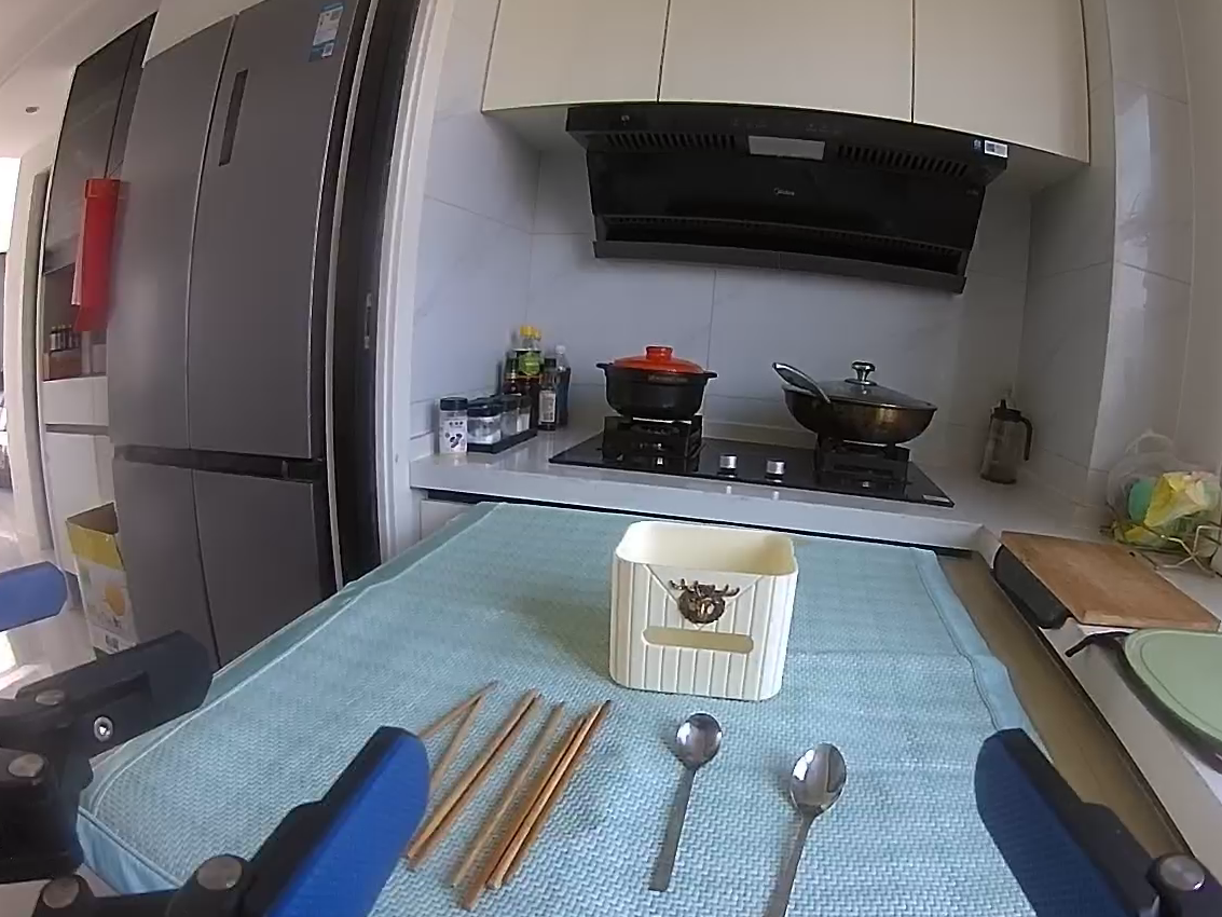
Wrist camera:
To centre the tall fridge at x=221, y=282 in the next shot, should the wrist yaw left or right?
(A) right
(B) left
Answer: B
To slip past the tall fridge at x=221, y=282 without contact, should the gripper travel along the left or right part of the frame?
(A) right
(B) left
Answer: A
